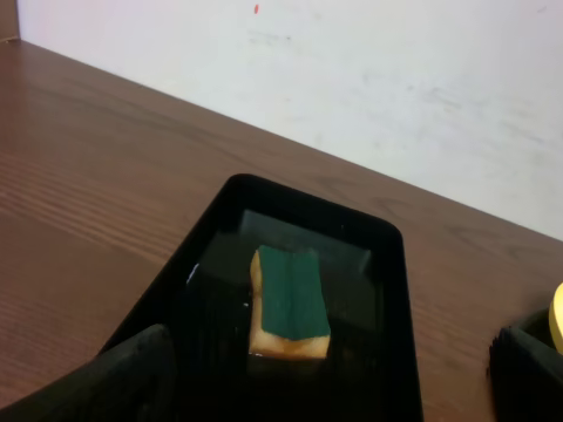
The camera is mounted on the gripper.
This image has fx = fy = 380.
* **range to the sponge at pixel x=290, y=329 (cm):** 27
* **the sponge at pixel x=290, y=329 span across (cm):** 5
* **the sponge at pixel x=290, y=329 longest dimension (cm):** 9
